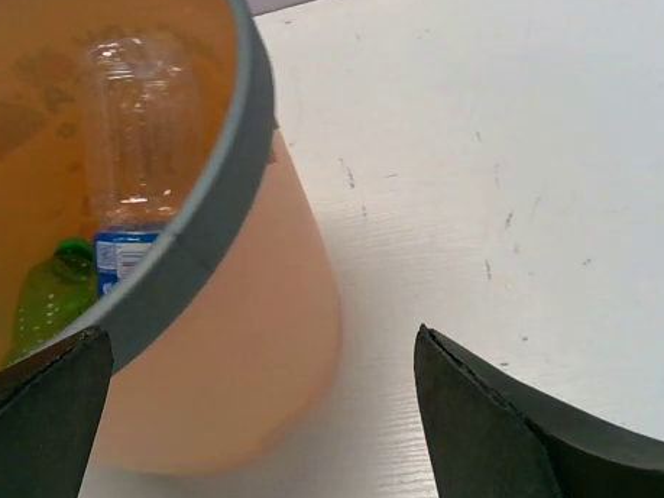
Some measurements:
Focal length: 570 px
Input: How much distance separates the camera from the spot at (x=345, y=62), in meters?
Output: about 0.535 meters
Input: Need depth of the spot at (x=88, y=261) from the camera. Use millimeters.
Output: about 384 millimeters
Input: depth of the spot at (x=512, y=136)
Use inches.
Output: about 18.0 inches
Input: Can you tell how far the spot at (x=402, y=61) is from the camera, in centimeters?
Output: about 52.0 centimeters
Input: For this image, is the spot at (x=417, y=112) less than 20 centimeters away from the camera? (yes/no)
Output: no
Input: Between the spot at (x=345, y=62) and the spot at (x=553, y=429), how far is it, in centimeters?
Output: about 49.3 centimeters
